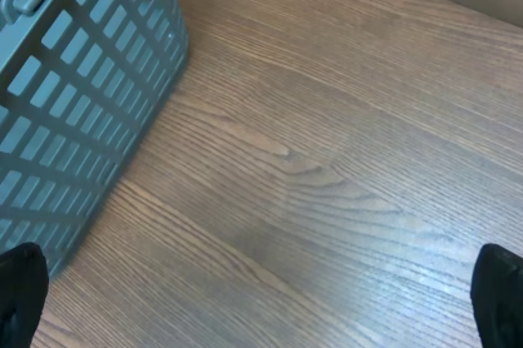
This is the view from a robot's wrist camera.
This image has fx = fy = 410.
1. how far to the basket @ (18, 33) from the fingertips
19.6 cm.
